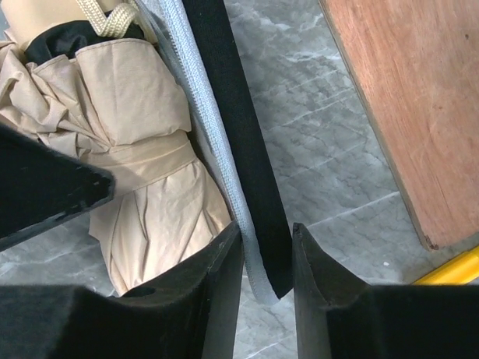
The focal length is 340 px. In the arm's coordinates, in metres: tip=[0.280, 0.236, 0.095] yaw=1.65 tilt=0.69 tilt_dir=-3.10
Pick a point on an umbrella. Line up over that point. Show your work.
Umbrella: pixel (85, 93)
Spot straight below the gripper: (267, 227)
Error right in the picture ≈ -0.084 m
Error up in the picture ≈ 0.059 m
Picture right, in the arm's axes = (cos(yaw), sin(yaw)) = (cos(1.65), sin(1.65)) = (-0.079, 0.997)
Picture up, in the arm's axes = (-sin(yaw), cos(yaw)) = (-0.997, -0.079)
Move = error right * picture right + error up * picture up = -0.084 * (-0.079, 0.997) + 0.059 * (-0.997, -0.079) = (-0.052, -0.088) m
New position = tip + move = (0.280, 0.236) + (-0.052, -0.088) = (0.228, 0.148) m
Distance to move = sqrt((-0.052)^2 + (-0.088)^2) = 0.102 m
Lined up before the move (within 0.02 m)? 0.102 >= 0.02, so no
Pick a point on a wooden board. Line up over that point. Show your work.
Wooden board: pixel (477, 72)
Spot straight below the gripper: (267, 227)
Error right in the picture ≈ 0.132 m
Error up in the picture ≈ 0.077 m
Picture right, in the arm's axes = (cos(yaw), sin(yaw)) = (cos(1.65), sin(1.65)) = (-0.079, 0.997)
Picture up, in the arm's axes = (-sin(yaw), cos(yaw)) = (-0.997, -0.079)
Move = error right * picture right + error up * picture up = 0.132 * (-0.079, 0.997) + 0.077 * (-0.997, -0.079) = (-0.087, 0.126) m
New position = tip + move = (0.280, 0.236) + (-0.087, 0.126) = (0.193, 0.362) m
Distance to move = sqrt((-0.087)^2 + 0.126^2) = 0.153 m
Lined up before the move (within 0.02 m)? 0.153 >= 0.02, so no
